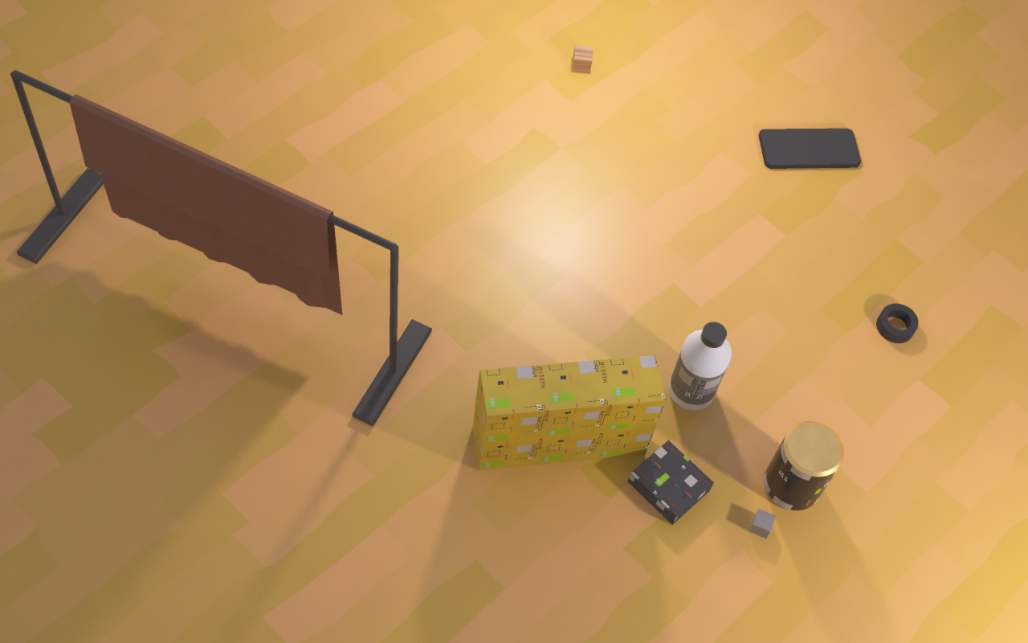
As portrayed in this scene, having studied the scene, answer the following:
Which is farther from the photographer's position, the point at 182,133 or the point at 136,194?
the point at 182,133

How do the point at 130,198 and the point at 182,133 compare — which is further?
the point at 182,133

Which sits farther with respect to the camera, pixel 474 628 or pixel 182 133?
pixel 182 133

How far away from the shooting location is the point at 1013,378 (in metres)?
1.86

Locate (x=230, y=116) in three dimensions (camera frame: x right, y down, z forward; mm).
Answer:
(-408, -295, 1980)

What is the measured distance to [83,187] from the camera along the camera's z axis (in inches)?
74.05

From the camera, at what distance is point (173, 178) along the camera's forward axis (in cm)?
162.5

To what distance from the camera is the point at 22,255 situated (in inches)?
71.82

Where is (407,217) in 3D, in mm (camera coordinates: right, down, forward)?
(-148, -145, 1914)

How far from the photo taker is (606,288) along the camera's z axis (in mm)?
1880

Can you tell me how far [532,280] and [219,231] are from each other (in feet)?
1.40

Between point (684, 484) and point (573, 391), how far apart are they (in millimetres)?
204

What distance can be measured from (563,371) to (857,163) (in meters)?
0.66

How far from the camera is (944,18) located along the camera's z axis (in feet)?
7.22

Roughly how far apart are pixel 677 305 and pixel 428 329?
13.53 inches

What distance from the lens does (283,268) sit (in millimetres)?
1721

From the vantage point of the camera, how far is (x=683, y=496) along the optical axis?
5.569ft
